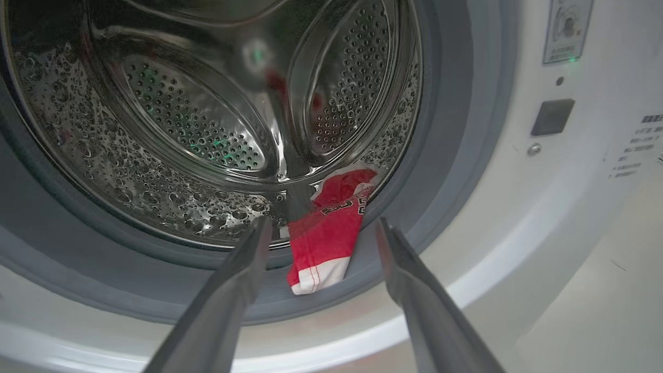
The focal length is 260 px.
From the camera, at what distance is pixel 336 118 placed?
0.496m

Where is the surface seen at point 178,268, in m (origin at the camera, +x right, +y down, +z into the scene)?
(-0.137, 0.075, 0.227)

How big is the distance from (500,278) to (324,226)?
156mm

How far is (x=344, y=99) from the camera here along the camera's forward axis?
1.577 ft

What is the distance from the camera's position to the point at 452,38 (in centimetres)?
13.2

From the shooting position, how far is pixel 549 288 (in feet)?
0.804

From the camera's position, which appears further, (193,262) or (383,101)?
(383,101)

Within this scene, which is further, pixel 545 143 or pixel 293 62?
pixel 293 62

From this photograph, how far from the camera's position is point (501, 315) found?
26.0 centimetres

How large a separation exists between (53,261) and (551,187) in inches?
13.37

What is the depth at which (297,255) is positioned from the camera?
8.44 inches

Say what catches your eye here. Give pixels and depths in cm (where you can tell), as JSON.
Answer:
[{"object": "grey rubber ring", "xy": [451, 154]}, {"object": "steel drum", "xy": [199, 127], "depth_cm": 47.2}]

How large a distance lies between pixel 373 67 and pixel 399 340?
0.407m

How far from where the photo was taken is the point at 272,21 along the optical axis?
0.382 metres

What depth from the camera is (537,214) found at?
0.625 feet

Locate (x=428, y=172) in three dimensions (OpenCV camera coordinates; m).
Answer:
(0.067, -0.009, 0.181)

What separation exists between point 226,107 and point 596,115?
0.467 metres

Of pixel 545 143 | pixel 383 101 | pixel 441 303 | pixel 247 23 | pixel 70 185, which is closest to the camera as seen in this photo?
pixel 441 303
